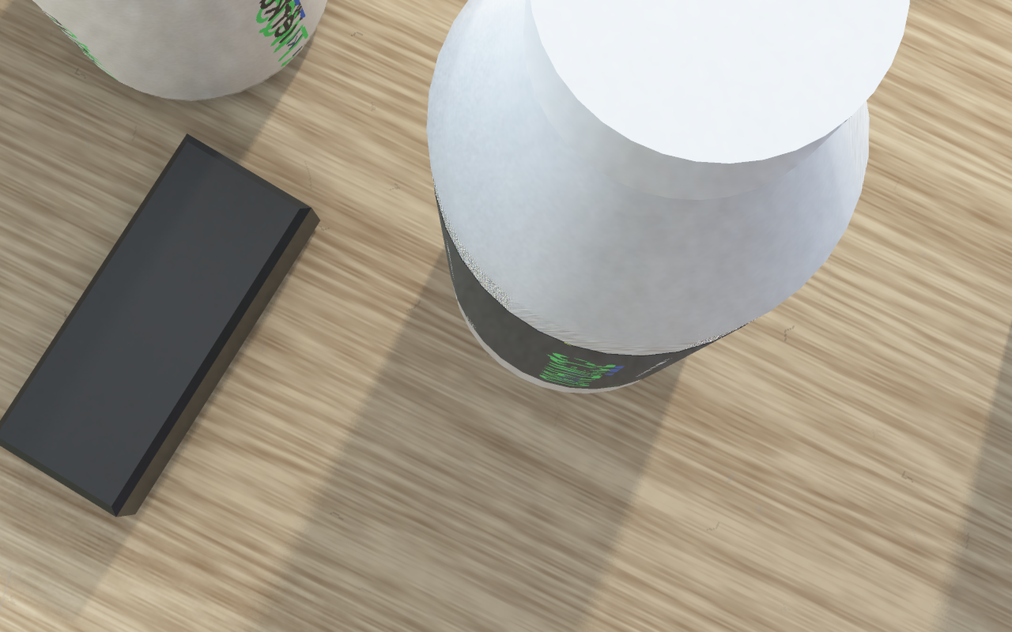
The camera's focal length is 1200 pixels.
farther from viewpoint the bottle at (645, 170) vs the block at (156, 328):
block
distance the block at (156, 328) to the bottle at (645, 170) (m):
0.135
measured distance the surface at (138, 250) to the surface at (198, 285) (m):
0.013
